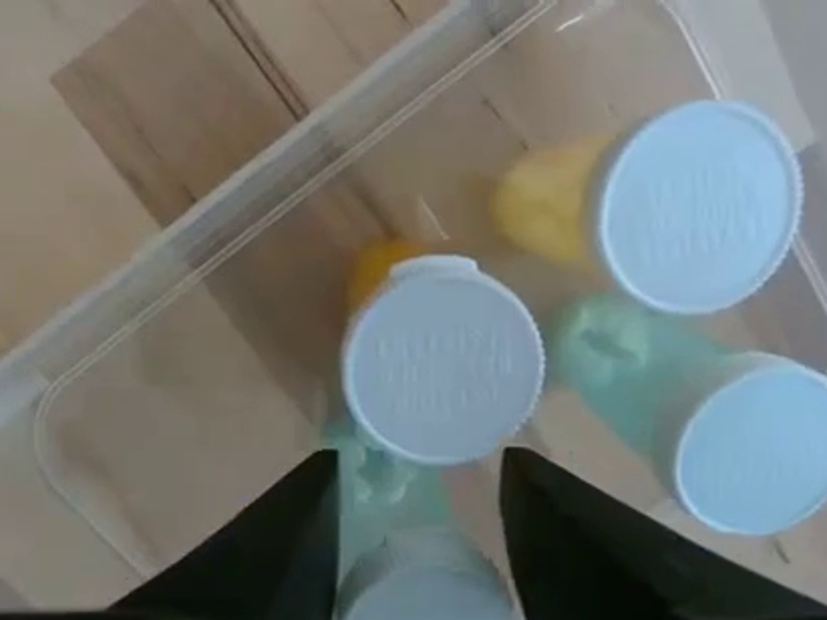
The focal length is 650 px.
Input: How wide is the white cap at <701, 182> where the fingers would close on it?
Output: 2.6 cm
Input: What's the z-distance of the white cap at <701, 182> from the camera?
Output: 8.0 cm
